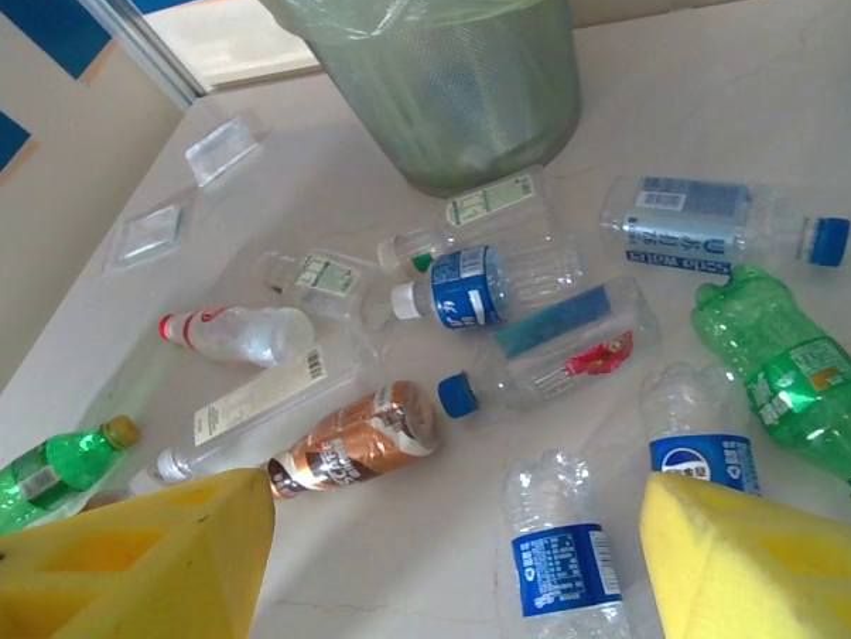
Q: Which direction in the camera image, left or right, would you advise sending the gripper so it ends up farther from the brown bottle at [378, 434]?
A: Right.
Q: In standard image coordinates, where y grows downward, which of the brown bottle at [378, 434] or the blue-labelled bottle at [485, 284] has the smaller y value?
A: The blue-labelled bottle.
